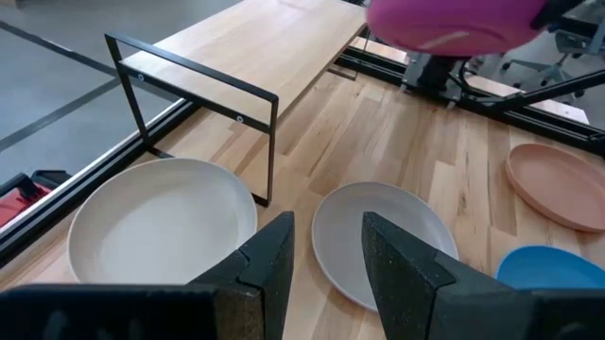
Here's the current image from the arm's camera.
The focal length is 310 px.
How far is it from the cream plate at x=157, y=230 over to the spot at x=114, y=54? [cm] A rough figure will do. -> About 21 centimetres, straight-line.
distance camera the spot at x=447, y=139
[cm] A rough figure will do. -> Roughly 58 centimetres from the viewpoint.
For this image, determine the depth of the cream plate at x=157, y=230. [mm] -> Looks like 370 millimetres.
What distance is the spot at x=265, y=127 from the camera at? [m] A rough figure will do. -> About 0.31 metres.
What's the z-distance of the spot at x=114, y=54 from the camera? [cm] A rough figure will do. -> I'd estimate 34 centimetres.
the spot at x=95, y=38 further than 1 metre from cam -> yes
